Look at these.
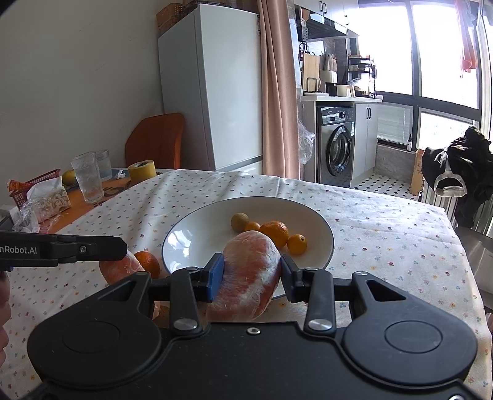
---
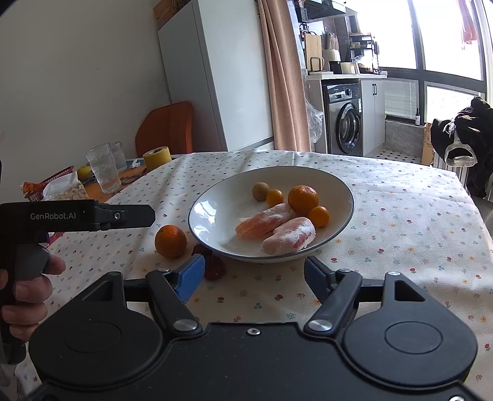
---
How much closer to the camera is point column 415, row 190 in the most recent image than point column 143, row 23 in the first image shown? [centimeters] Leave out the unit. 70.5
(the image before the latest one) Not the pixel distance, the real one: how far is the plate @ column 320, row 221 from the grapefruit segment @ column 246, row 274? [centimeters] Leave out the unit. 19.3
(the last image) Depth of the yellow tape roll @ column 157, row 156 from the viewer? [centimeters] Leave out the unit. 59.8
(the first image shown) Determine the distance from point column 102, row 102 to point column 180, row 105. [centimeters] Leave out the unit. 51.1
